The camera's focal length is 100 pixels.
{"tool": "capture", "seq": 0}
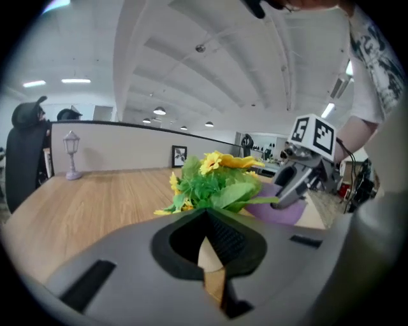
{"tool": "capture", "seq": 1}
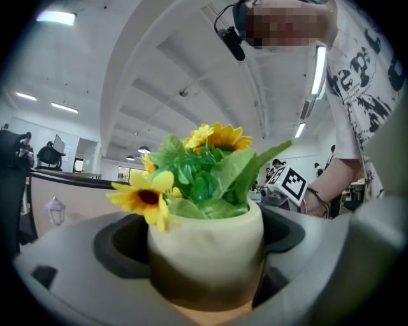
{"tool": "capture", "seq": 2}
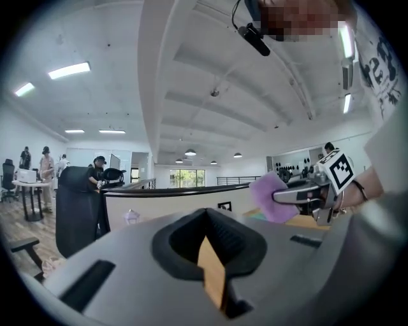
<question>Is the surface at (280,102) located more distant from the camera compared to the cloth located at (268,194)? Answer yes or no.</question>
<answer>Yes.</answer>
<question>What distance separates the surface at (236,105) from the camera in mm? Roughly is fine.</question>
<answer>3246</answer>
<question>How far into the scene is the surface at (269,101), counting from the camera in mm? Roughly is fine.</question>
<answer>2745</answer>
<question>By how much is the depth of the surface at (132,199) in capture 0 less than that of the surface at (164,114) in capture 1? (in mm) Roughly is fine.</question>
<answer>3237</answer>
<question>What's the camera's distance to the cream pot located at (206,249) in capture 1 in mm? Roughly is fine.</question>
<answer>51</answer>
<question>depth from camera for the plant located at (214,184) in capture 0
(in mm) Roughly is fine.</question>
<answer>124</answer>
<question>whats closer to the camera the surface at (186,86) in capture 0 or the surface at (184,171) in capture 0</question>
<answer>surface at (184,171) in capture 0</answer>
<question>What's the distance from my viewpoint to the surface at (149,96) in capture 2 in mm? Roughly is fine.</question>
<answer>1079</answer>
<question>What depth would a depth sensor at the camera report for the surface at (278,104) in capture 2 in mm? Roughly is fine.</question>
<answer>2786</answer>
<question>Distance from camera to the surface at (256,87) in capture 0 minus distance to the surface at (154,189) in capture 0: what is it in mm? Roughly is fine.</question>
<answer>2680</answer>
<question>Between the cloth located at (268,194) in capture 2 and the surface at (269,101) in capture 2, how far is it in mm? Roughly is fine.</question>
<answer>4085</answer>
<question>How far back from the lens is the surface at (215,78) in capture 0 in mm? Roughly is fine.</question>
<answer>3002</answer>
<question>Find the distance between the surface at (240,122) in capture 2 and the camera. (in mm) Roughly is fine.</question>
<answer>4342</answer>
